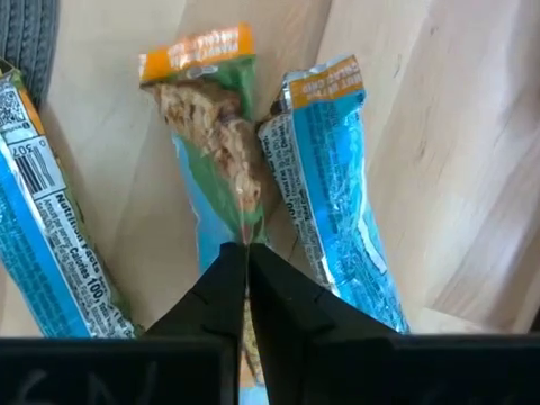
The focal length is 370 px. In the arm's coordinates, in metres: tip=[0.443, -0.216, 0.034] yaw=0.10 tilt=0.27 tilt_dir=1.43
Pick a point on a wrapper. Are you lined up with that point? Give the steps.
Wrapper: pixel (243, 230)
Going straight down, the gripper lands at: (239, 237)
Gap right in the picture ≈ -0.002 m
Gap up in the picture ≈ 0.009 m
Picture right, in the arm's axes = (cos(yaw), sin(yaw)) = (cos(0.10), sin(0.10)) = (0.995, 0.100)
Picture up, in the arm's axes = (-sin(yaw), cos(yaw)) = (-0.100, 0.995)
Move = gap right × picture right + gap up × picture up = -0.002 × (0.995, 0.100) + 0.009 × (-0.100, 0.995) = (-0.003, 0.009) m
Goal = tip + move = (0.443, -0.216) + (-0.003, 0.009) = (0.440, -0.207) m
Distance to move = √((-0.003)² + 0.009²) = 0.009 m
Lined up (within 0.02 m)? 0.009 < 0.02, so yes
